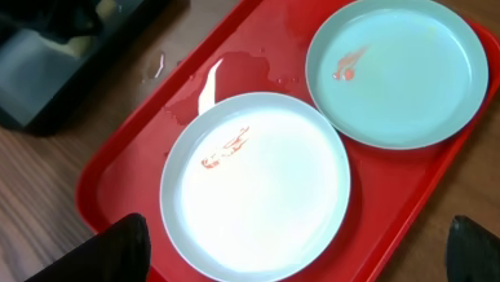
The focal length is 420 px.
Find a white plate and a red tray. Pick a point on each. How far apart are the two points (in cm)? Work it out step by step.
White plate: at (256, 168), depth: about 41.9 cm
Red tray: at (259, 39), depth: about 49.8 cm
Gap in the image plane: about 13.7 cm
Depth gap = 49.8 - 41.9 = 7.9 cm
Straight-line distance = sqrt(gap in the image plane^2 + depth gap^2) = sqrt(13.7^2 + 7.9^2) = 15.8 cm
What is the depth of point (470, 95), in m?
0.417
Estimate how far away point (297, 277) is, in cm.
37.0
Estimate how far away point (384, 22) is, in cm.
47.8
